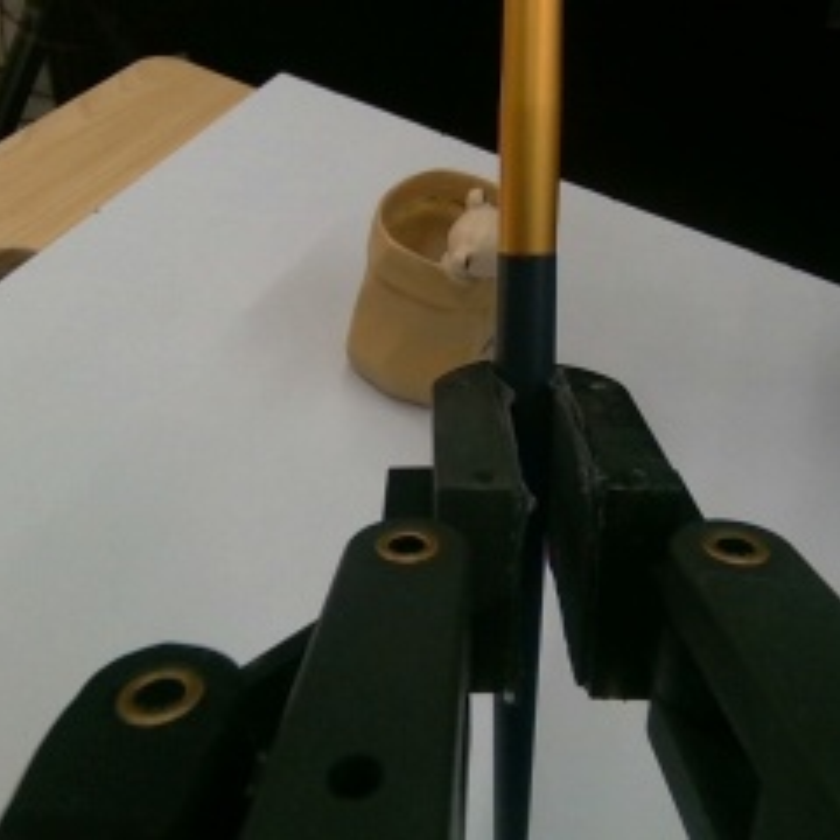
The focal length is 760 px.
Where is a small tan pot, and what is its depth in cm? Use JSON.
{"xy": [425, 313], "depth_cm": 31.7}
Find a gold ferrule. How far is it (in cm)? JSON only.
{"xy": [544, 110], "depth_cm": 9.6}
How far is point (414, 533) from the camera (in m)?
0.075
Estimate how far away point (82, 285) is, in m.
0.368
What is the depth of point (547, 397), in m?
0.101
